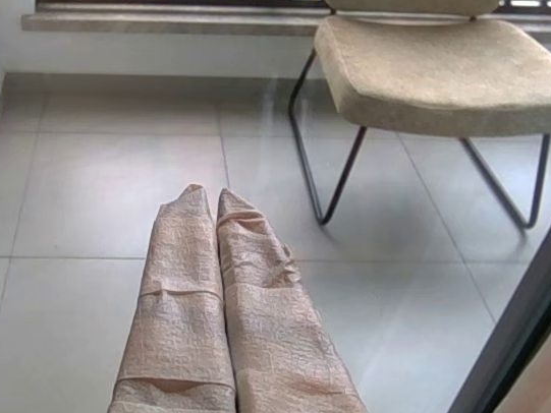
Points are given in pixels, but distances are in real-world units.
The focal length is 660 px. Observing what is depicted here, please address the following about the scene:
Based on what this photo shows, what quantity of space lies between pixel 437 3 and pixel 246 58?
0.572 m

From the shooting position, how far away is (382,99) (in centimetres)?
157.2

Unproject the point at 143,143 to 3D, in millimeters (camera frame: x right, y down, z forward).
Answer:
(-385, -178, 1905)

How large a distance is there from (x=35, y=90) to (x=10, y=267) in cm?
73.7

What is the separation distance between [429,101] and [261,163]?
0.517 m

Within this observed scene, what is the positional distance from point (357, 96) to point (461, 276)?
19.67 inches

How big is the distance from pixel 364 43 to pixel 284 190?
16.55 inches

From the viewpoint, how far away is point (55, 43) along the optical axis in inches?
77.83

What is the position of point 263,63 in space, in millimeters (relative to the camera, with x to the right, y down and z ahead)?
(-48, -446, 2161)

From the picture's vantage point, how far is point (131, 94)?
2.071 metres

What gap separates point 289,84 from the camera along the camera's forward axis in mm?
2218

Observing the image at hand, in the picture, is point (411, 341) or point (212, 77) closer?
point (411, 341)

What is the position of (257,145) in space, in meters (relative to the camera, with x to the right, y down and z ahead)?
(-0.061, -0.170, 1.968)

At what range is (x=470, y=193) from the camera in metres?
1.910

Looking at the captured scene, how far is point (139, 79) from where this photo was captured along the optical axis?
210.7 centimetres

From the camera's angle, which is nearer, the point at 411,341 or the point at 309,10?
the point at 411,341

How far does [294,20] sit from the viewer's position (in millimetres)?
2091

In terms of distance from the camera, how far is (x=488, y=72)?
169.0 centimetres

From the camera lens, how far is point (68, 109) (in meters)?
1.982

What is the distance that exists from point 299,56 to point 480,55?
593 mm
